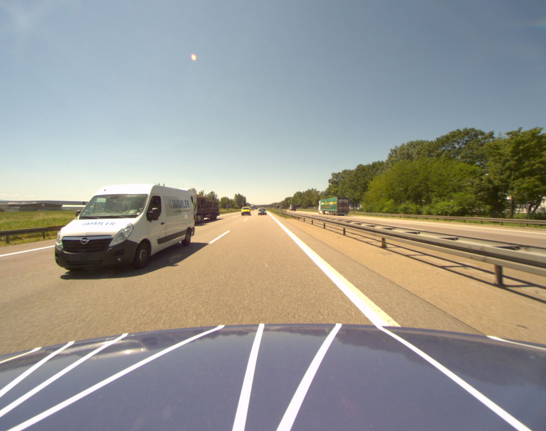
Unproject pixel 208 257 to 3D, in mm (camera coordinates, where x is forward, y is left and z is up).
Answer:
(7777, 2281, -1440)

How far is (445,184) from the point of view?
116 ft

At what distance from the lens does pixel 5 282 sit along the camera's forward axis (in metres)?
5.43

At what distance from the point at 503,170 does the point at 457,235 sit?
1686cm

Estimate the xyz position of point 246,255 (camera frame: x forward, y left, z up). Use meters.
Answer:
(7.88, 0.95, -1.40)

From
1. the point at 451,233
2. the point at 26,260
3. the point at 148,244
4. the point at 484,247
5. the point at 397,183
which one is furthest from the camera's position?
the point at 397,183

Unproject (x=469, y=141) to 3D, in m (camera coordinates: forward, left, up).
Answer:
(48.15, -39.56, 15.17)

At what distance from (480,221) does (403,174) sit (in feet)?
60.3

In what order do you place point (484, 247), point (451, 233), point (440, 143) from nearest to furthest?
1. point (484, 247)
2. point (451, 233)
3. point (440, 143)

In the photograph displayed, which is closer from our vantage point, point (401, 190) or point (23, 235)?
point (23, 235)

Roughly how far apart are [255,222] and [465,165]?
1606 inches

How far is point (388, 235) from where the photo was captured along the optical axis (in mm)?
7240

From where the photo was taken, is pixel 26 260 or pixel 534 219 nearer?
pixel 26 260

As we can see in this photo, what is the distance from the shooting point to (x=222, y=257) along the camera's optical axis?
7.75 m

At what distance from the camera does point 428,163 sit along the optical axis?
38.9 meters

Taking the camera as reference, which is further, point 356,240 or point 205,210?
point 205,210

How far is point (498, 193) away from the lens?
1030 inches

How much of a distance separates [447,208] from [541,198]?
904 cm

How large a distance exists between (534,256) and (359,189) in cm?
7513

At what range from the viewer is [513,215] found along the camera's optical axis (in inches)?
986

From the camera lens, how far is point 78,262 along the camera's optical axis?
5258mm

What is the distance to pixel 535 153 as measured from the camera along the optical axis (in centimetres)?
2300

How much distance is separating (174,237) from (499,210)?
35.3 metres
